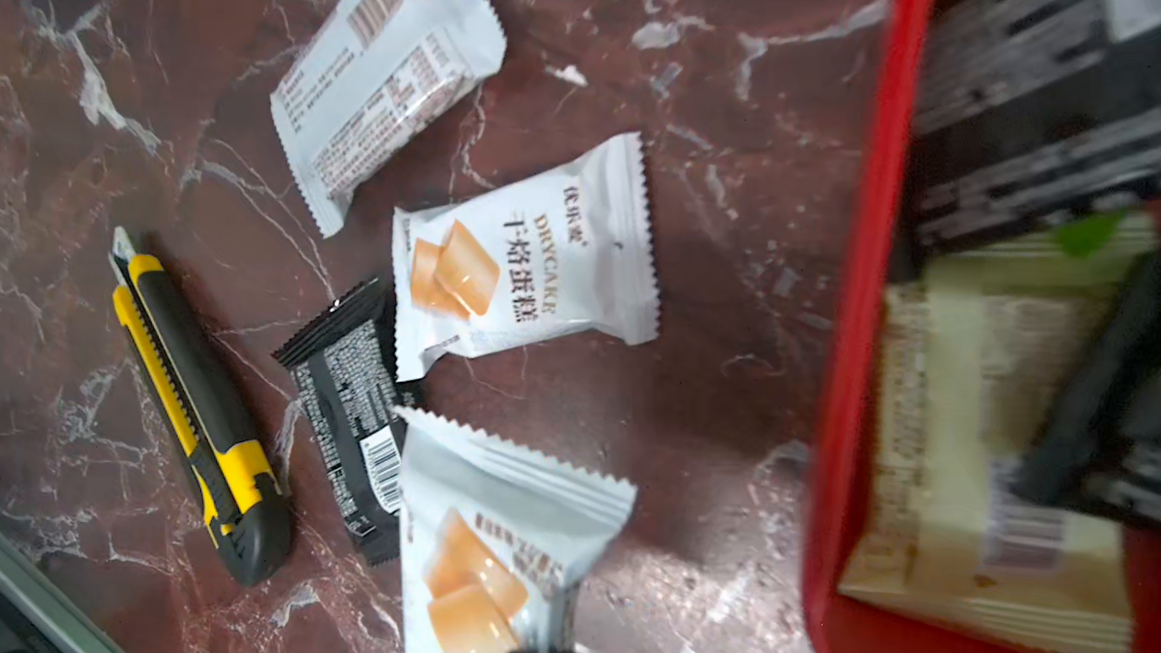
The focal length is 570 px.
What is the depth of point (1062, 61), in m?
0.097
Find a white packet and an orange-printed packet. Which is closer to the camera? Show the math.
White packet: pixel (406, 43), depth ≈ 17.8 cm
Orange-printed packet: pixel (507, 519), depth ≈ 9.9 cm
Depths: 9.9 < 17.8
Closer: orange-printed packet
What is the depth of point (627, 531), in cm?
17.5
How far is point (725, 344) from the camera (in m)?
0.159
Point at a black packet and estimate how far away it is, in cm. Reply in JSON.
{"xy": [339, 356], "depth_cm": 20.1}
